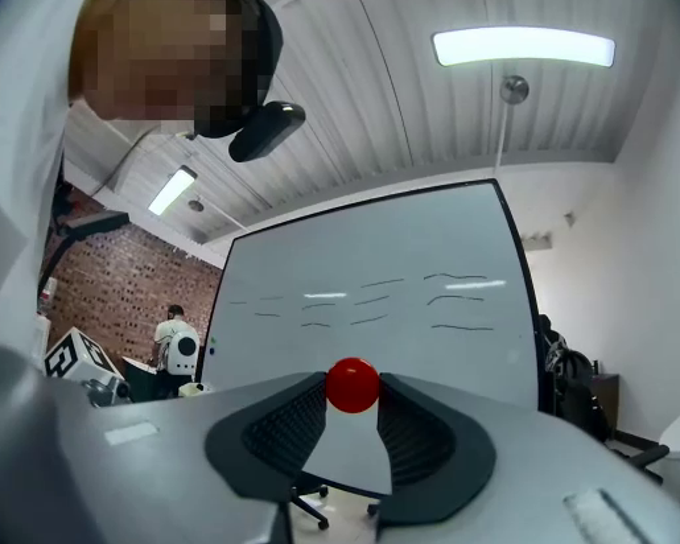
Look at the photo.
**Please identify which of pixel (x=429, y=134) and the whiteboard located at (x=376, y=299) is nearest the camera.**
whiteboard located at (x=376, y=299)

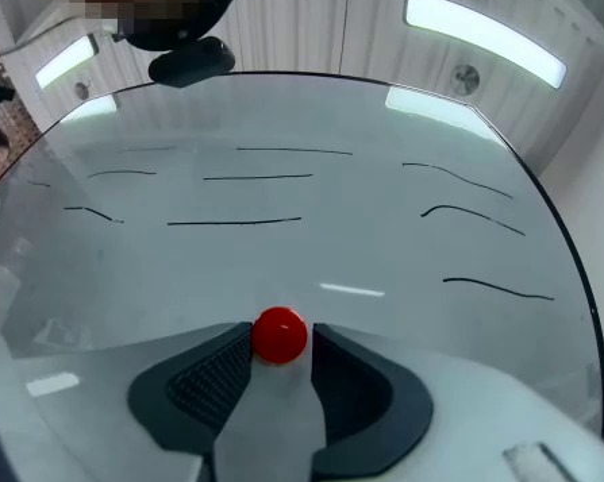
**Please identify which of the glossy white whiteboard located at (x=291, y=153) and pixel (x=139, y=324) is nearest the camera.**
pixel (x=139, y=324)

